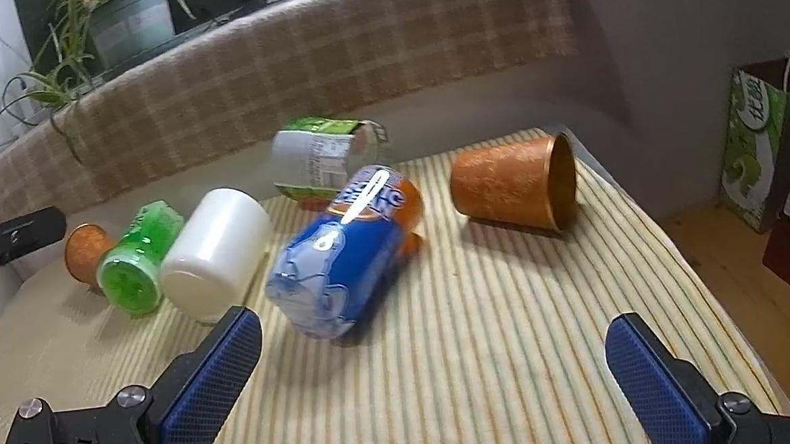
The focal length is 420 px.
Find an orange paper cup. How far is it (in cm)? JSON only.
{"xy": [519, 184], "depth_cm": 28.1}
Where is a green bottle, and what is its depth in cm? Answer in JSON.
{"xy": [128, 269], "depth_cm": 29.3}
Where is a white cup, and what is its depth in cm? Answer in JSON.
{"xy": [211, 263], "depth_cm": 27.0}
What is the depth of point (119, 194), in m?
0.43
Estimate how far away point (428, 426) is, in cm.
19.6
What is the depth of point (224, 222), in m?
0.30
